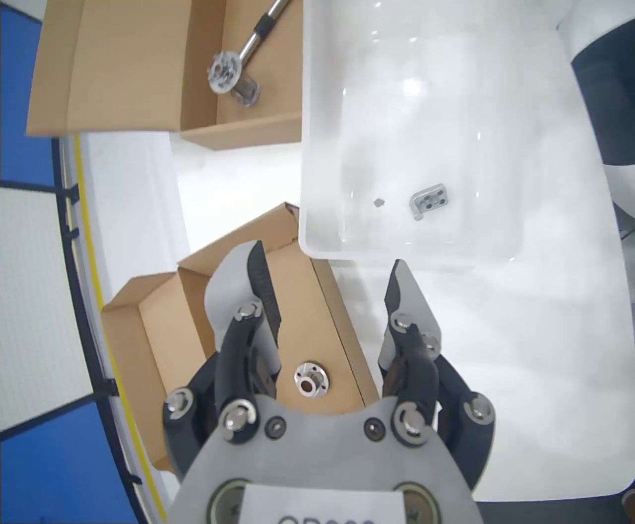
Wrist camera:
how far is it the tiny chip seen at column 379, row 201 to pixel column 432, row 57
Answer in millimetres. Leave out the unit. 179
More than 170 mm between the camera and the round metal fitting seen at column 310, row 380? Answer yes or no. yes
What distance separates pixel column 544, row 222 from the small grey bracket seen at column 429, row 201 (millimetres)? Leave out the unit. 122
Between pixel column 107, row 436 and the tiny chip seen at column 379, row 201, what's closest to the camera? tiny chip seen at column 379, row 201
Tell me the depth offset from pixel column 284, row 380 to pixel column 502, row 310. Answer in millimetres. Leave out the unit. -110
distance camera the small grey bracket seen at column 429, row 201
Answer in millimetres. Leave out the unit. 280
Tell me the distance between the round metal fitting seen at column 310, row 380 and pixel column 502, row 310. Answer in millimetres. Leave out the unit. 257
